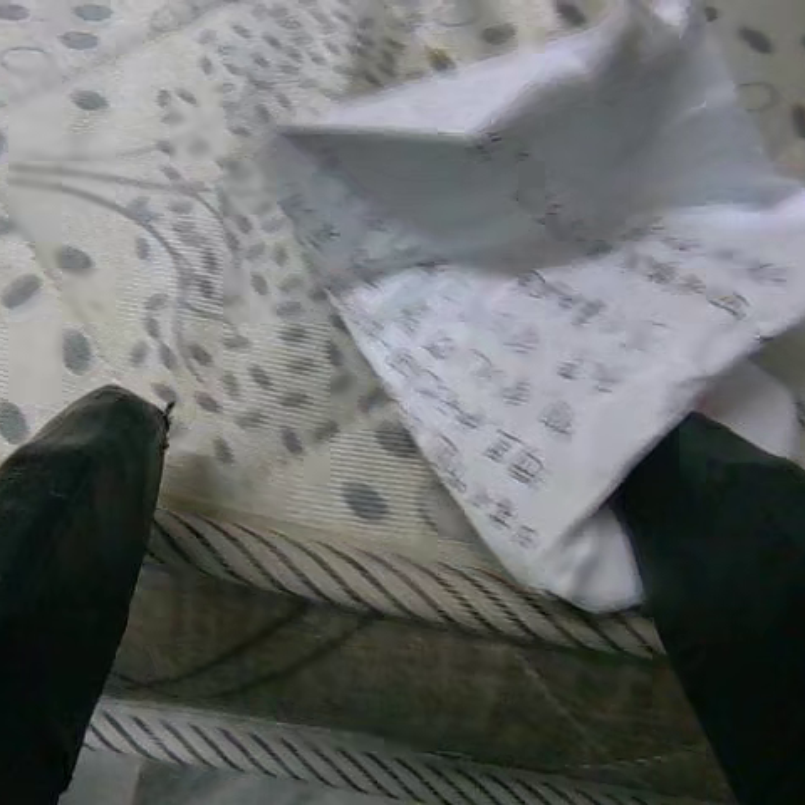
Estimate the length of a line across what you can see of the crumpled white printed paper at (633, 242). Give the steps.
Real span ≈ 6.9 cm
Edges: (398, 405), (765, 151)
Apparent span = sqrt((765 - 398)^2 + (405 - 151)^2) = 446 px
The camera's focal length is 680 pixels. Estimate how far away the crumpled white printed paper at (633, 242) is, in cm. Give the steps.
Depth = focal length * real span / apparent span = 680 * 6.9 / 446 = 10.5 cm
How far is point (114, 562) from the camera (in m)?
0.078
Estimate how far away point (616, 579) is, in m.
0.089
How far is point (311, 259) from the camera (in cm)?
12.2
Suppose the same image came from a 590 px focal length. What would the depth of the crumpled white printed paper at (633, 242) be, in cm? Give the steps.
Depth = focal length * real span / apparent span = 590 * 6.9 / 446 = 9.1 cm
